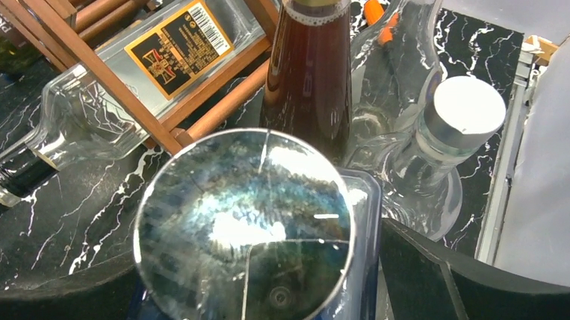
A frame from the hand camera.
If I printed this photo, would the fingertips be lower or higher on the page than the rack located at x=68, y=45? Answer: lower
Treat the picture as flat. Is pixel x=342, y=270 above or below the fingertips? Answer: below
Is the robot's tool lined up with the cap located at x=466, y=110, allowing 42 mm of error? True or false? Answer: false
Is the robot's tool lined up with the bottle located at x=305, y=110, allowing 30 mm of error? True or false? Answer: true
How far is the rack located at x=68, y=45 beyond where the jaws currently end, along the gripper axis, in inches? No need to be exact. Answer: 4 in
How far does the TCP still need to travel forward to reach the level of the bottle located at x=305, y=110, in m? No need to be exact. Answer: 0.07 m
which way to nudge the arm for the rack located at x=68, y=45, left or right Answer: left
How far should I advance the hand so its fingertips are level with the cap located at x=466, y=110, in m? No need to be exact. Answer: 0.04 m
